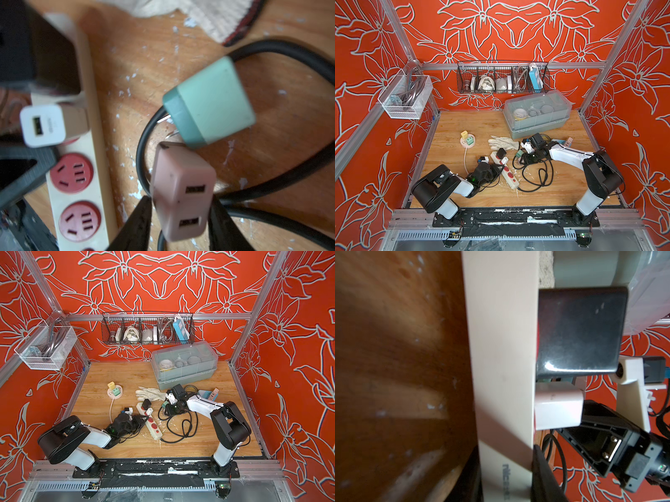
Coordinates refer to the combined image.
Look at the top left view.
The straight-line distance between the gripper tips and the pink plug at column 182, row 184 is 1.1in.
